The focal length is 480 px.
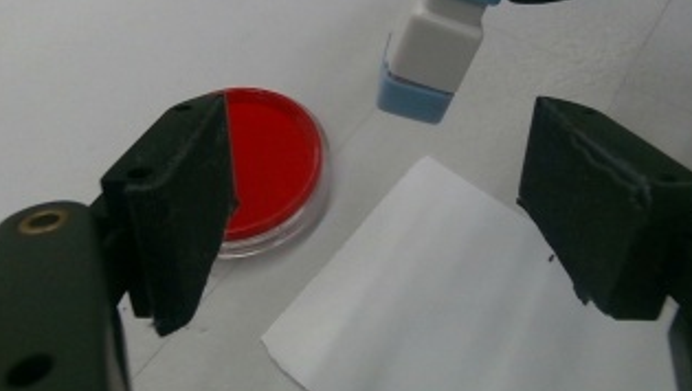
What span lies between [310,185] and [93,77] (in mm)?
140

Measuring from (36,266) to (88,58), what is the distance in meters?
0.23

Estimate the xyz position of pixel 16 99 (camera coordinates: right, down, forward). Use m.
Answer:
(-0.166, -0.048, 0.237)

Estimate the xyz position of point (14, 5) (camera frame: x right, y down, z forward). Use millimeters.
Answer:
(-197, -113, 276)

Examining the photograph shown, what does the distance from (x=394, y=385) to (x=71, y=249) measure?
126 mm

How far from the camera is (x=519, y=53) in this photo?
0.813ft

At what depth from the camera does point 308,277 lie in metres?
0.19

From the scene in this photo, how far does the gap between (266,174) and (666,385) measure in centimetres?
16.3

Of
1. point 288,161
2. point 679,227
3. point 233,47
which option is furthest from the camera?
point 233,47

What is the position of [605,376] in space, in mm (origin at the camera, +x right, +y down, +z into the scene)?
(89, 62, 166)

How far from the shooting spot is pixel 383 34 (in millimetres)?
257

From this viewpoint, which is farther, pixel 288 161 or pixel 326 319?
pixel 288 161

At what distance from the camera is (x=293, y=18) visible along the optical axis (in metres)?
0.27

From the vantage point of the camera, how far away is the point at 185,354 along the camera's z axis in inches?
6.80

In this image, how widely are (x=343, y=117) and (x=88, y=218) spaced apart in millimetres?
162

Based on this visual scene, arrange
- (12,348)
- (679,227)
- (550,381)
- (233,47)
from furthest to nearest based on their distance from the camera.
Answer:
(233,47) > (550,381) > (679,227) > (12,348)

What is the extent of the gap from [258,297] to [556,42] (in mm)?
202

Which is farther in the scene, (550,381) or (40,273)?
(550,381)

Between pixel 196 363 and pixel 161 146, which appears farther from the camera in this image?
pixel 196 363

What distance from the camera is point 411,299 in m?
0.18

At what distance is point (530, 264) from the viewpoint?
18.7cm

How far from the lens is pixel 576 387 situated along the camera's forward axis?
0.17m

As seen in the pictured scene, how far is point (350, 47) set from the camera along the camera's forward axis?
0.25 m
